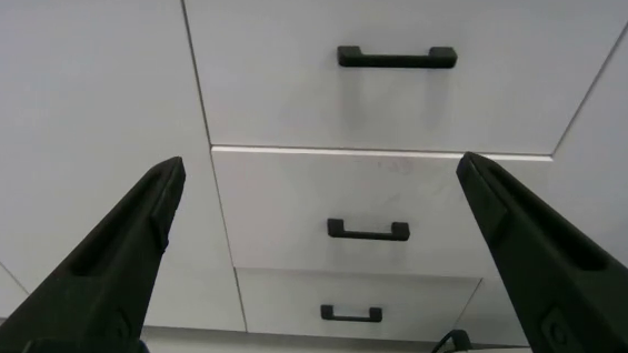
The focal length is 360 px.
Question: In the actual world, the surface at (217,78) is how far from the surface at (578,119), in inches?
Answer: Roughly 14.1 inches.

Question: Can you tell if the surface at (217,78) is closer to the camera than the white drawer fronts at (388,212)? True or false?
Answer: True.

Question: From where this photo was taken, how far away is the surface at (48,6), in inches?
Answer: Roughly 11.9 inches.

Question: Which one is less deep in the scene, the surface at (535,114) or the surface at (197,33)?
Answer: The surface at (197,33).

